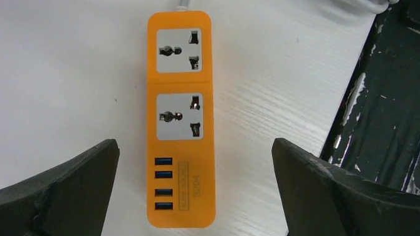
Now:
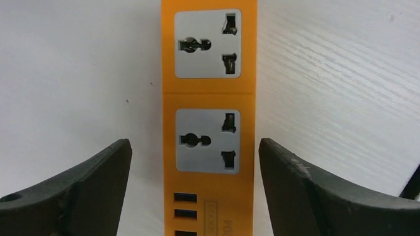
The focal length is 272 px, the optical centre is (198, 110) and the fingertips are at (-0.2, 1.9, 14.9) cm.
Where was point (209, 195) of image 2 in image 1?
[181, 157]
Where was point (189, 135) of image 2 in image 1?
[166, 113]
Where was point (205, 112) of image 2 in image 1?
[178, 95]
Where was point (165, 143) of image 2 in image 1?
[148, 120]
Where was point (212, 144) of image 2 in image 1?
[183, 119]
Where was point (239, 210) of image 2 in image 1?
[204, 167]
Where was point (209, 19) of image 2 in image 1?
[180, 34]
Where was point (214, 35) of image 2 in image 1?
[183, 45]
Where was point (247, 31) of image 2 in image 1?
[205, 42]
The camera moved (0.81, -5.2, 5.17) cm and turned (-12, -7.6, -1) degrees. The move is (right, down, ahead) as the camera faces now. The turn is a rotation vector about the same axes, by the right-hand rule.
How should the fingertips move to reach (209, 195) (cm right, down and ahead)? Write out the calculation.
Match in image 1: (181, 157)
Lens distortion: small
With the camera's turn undone = (181, 157) rotated by (12, 7.6, 1) degrees = (217, 100)
Disparity in y = 100 - 195 = -95 px
Pixels from centre = 100 - 110 = -10 px
Depth = (focal length × move down - pixels from centre × move ahead) / disparity = (272 × (-5.2) - (-10) × 5.17) / (-95) = (-1414.4 - (-51.7)) / (-95) = -1362.7 / (-95) = 14.3 cm
Right of the camera = (x - centre x) × depth / focal length = (209 - 198) × 14.3 / 272 = 0.6 cm
Down from the camera = (y - centre y) × depth / focal length = (195 - 110) × 14.3 / 272 = 4.5 cm
From the fingertips = (right, down, depth) - fingertips = (0.6, 4.5, 14.3) - (-0.2, 1.9, 14.9) = (0.8, 2.6, -0.6) cm
If I closed now, would that point be between the fingertips? maybe
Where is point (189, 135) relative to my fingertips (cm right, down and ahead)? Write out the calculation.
Match in image 1: (166, 113)
Lens distortion: small
With the camera's turn undone = (166, 113) rotated by (12, 7.6, 1) degrees = (203, 55)
Disparity in y = 55 - 135 = -80 px
Pixels from centre = 55 - 110 = -55 px
Depth = (focal length × move down - pixels from centre × move ahead) / disparity = (272 × (-5.2) - (-55) × 5.17) / (-80) = (-1414.4 - (-284.35)) / (-80) = -1130.05 / (-80) = 14.1 cm
Right of the camera = (x - centre x) × depth / focal length = (189 - 198) × 14.1 / 272 = -0.5 cm
Down from the camera = (y - centre y) × depth / focal length = (135 - 110) × 14.1 / 272 = 1.3 cm
From the fingertips = (right, down, depth) - fingertips = (-0.5, 1.3, 14.1) - (-0.2, 1.9, 14.9) = (-0.3, -0.6, -0.8) cm
If I closed now, would that point be between the fingertips? yes
